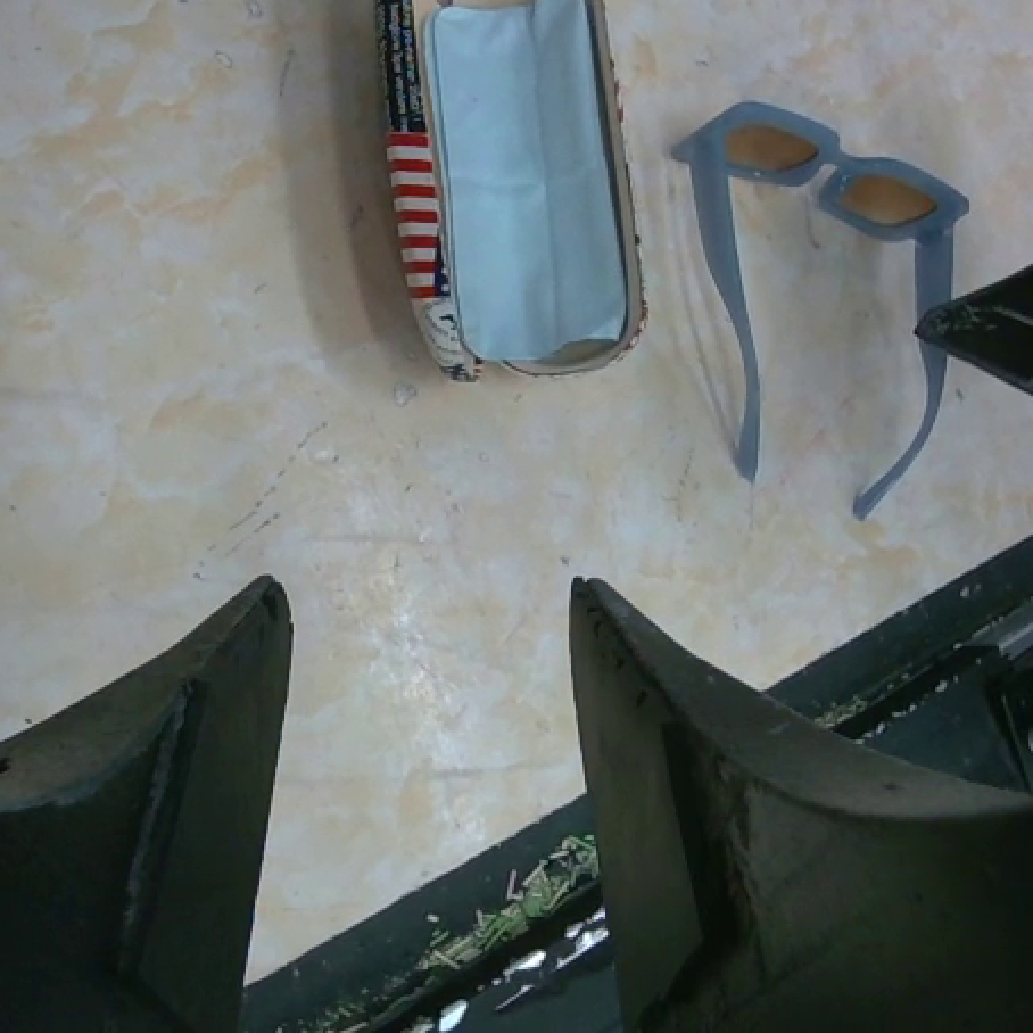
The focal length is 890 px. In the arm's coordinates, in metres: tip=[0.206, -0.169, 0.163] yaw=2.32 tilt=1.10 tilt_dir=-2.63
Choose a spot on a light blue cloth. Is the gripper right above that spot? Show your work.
Light blue cloth: at (529, 169)
Spot straight below the gripper: (239, 623)
Gap right in the image ≈ 0.098 m
Gap up in the image ≈ 0.168 m
Image right, in the arm's axes = (cos(yaw), sin(yaw)) = (cos(2.32), sin(2.32)) = (-0.681, 0.732)
Image up, in the arm's axes = (-sin(yaw), cos(yaw)) = (-0.732, -0.681)
Move = gap right · image right + gap up · image up = 0.098 · (-0.681, 0.732) + 0.168 · (-0.732, -0.681) = (-0.190, -0.043) m
Target = tip + move = (0.206, -0.169) + (-0.190, -0.043) = (0.016, -0.212) m
Distance to move = √((-0.190)² + (-0.043)²) = 0.195 m
Lined up (within 0.02 m)? 0.195 ≥ 0.02, so no
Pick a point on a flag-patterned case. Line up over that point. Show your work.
Flag-patterned case: at (410, 192)
Spot straight below the gripper: (239, 623)
Gap right in the image ≈ 0.037 m
Gap up in the image ≈ 0.131 m
Image right, in the arm's axes = (cos(yaw), sin(yaw)) = (cos(2.32), sin(2.32)) = (-0.681, 0.732)
Image up, in the arm's axes = (-sin(yaw), cos(yaw)) = (-0.732, -0.681)
Move = gap right · image right + gap up · image up = 0.037 · (-0.681, 0.732) + 0.131 · (-0.732, -0.681) = (-0.121, -0.062) m
Target = tip + move = (0.206, -0.169) + (-0.121, -0.062) = (0.085, -0.231) m
Distance to move = √((-0.121)² + (-0.062)²) = 0.136 m
Lined up to begin with (within 0.02 m)? 0.136 ≥ 0.02, so no
